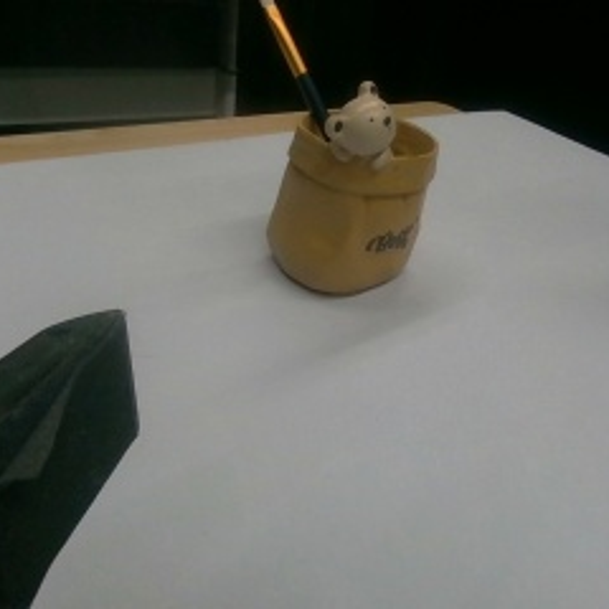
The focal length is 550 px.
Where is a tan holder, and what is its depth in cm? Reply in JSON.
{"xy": [343, 227], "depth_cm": 27.1}
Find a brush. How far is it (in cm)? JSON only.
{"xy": [313, 100], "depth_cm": 28.3}
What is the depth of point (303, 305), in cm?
28.4
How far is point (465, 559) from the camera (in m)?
0.183
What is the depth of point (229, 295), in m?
0.282
